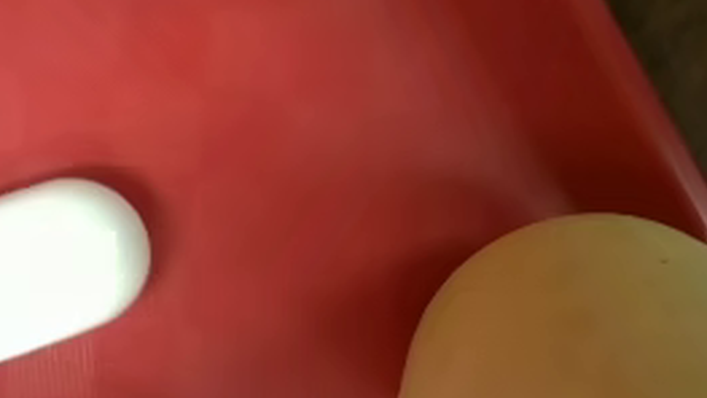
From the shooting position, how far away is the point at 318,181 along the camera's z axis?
0.14 meters

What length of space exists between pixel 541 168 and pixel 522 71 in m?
0.02

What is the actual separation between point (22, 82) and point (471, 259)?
7.3cm

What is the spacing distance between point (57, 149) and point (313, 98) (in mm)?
38

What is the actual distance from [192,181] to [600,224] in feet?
0.20

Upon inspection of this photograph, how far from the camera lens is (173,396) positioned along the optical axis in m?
0.14

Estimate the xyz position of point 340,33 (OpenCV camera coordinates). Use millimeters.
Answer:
(-2, -25, 134)

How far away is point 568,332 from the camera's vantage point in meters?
0.09

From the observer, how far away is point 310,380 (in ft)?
0.47

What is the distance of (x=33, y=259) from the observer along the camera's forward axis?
11.8 cm

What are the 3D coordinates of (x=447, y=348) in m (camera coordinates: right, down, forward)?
(0.013, 0.020, 0.115)

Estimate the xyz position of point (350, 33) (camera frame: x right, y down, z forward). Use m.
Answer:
(0.000, -0.025, 0.134)

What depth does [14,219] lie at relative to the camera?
11.7 centimetres

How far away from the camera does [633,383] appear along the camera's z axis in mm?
74

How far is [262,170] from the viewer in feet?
0.44

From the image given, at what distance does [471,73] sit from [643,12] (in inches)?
1.33

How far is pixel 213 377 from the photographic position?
13.8cm

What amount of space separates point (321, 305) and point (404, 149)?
0.093 feet
